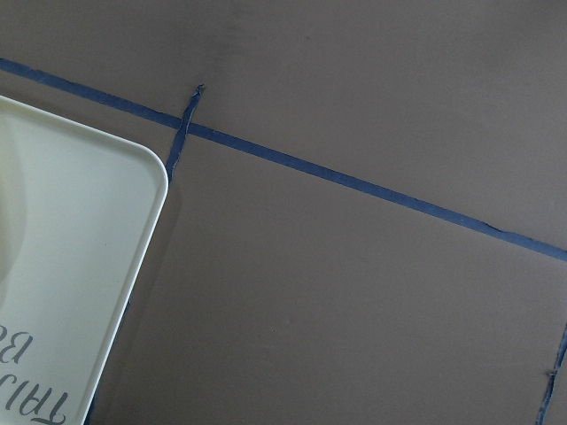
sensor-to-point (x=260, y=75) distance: 14.4 inches
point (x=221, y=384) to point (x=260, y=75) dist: 10.8 inches
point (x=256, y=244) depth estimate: 14.4 inches
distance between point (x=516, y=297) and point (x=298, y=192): 9.0 inches
